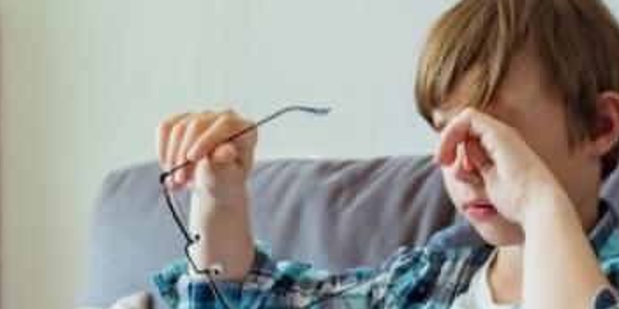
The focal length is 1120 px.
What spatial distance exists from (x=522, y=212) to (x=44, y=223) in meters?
1.62

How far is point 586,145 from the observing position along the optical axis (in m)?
0.98

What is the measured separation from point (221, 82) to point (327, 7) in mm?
266

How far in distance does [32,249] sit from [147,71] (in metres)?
0.55

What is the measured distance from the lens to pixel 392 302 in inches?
43.7

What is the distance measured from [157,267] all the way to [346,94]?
0.42 meters

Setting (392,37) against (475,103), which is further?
(392,37)

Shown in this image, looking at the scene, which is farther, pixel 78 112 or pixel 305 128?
pixel 78 112

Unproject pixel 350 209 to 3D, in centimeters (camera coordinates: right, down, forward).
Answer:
(5, 6, 127)

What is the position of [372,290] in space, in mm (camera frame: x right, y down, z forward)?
(65, 139, 1143)

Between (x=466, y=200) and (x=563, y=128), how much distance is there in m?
0.11

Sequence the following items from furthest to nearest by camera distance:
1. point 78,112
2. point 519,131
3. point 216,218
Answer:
point 78,112 → point 216,218 → point 519,131

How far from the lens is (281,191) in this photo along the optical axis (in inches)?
53.8

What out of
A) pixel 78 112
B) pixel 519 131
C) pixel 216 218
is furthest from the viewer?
pixel 78 112

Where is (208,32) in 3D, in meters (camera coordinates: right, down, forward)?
(-0.17, -0.20, 1.90)

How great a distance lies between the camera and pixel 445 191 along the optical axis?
1.20 meters

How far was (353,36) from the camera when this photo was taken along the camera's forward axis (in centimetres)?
166

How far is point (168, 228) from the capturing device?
1421 mm

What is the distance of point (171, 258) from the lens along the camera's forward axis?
4.58 ft

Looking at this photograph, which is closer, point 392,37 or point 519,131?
point 519,131

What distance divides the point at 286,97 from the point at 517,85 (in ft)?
2.74

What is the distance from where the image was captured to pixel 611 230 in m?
0.97

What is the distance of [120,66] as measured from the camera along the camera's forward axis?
210 cm
